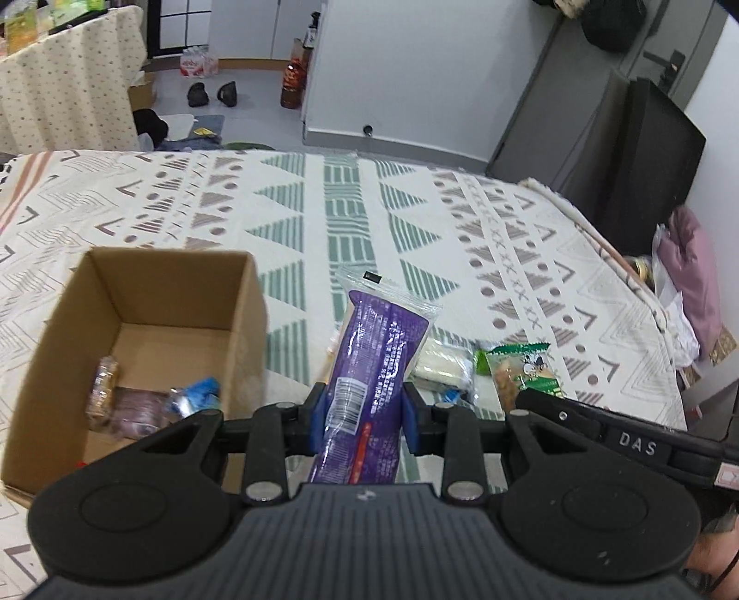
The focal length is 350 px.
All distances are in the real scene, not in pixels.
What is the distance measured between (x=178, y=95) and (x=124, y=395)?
83.53 inches

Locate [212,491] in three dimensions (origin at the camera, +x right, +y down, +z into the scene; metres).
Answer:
(-0.030, 0.036, 0.055)

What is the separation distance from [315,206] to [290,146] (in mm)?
1136

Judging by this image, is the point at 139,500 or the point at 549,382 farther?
the point at 549,382

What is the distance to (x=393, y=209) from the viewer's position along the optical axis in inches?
18.38

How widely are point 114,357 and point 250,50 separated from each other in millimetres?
2588

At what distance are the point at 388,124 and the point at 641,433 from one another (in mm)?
1563

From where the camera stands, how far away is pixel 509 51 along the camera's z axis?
107.3cm

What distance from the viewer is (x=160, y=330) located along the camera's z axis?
0.28m

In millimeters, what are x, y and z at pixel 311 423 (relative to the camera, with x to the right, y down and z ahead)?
(-16, 35, 100)

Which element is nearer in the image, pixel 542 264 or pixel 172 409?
pixel 172 409

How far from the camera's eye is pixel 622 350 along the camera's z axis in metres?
0.39

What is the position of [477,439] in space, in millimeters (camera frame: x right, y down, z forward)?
(29, 33, 79)

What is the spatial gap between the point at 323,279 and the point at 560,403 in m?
0.27

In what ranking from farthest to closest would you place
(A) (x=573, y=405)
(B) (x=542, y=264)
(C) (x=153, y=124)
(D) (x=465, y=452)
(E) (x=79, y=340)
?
(C) (x=153, y=124), (B) (x=542, y=264), (E) (x=79, y=340), (A) (x=573, y=405), (D) (x=465, y=452)

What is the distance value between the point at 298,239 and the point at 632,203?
2.227 ft

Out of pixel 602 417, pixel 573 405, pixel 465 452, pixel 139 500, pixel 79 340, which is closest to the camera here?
pixel 139 500

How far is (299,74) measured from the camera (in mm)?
1447

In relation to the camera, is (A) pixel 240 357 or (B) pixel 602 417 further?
(A) pixel 240 357

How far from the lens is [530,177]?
1.29m

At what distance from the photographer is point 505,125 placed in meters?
1.40

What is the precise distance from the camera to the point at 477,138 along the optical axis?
57.62 inches

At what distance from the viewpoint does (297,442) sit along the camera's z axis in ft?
0.31
